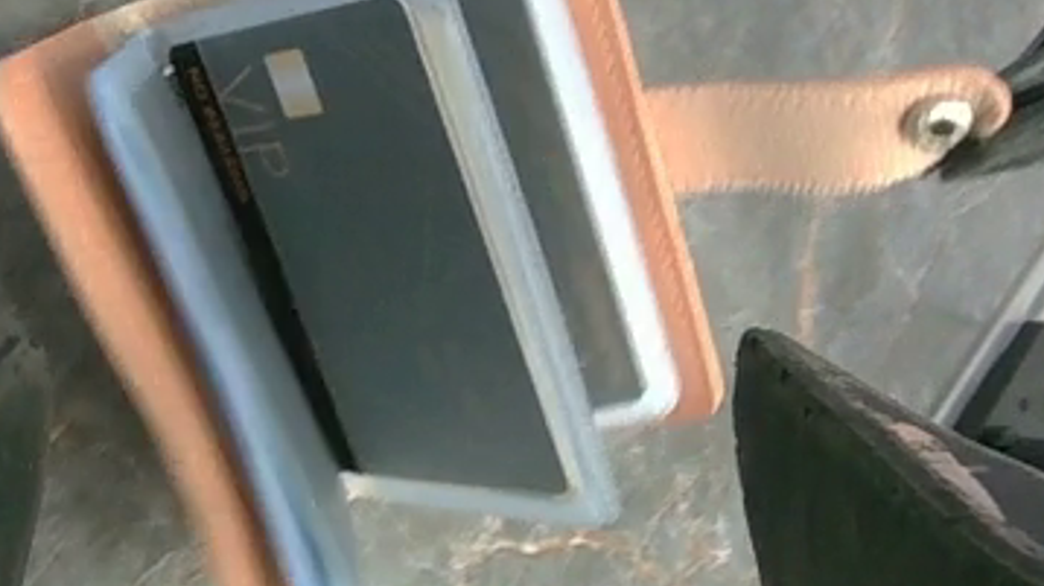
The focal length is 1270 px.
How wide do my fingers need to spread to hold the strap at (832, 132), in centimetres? 1.9 centimetres
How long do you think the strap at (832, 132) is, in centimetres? 5.5 centimetres
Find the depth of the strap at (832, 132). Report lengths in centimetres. 20.4 centimetres
